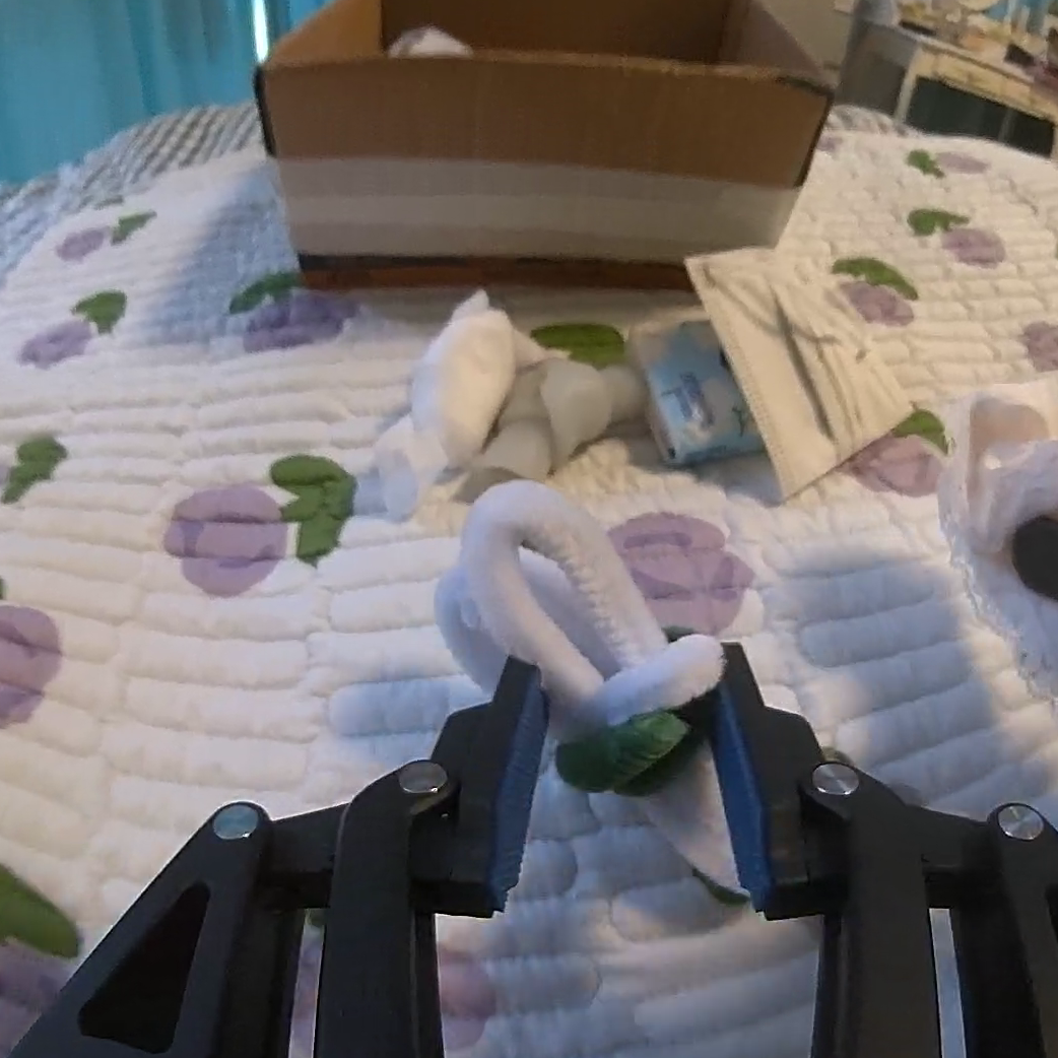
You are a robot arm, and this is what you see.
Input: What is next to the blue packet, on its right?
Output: a folded face mask
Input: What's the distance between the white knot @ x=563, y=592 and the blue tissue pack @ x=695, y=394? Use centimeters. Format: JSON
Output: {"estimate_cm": 11.2}
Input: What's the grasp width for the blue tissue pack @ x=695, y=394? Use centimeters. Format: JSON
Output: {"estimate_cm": 3.1}
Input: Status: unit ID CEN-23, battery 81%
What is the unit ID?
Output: The unit ID is CEN-23.
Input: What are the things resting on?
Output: a quilted floral bedspread
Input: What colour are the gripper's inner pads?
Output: The gripper's inner pads are blue.
